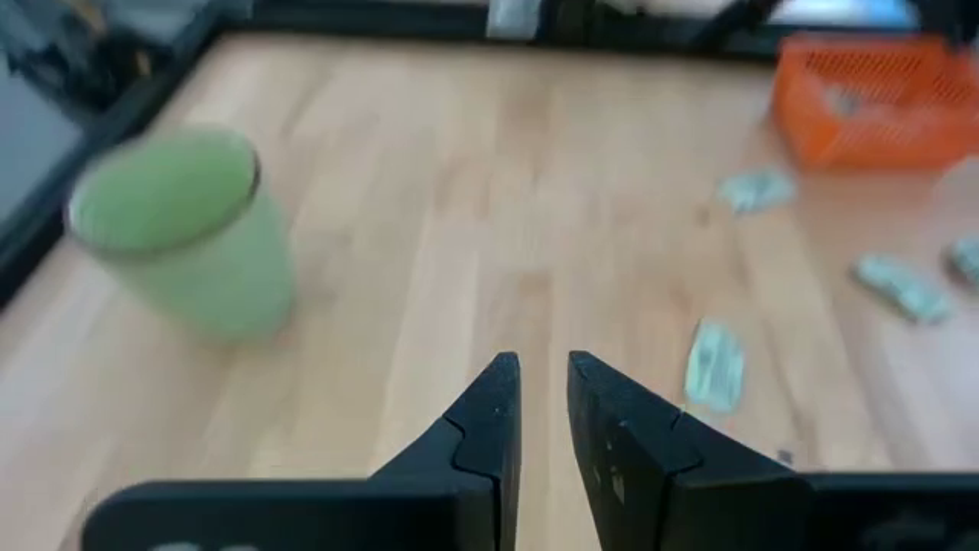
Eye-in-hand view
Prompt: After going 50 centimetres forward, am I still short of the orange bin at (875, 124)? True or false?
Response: false

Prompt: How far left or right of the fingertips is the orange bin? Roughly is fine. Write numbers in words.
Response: right twenty-eight centimetres

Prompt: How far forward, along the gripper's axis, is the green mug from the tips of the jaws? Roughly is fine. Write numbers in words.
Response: seventeen centimetres

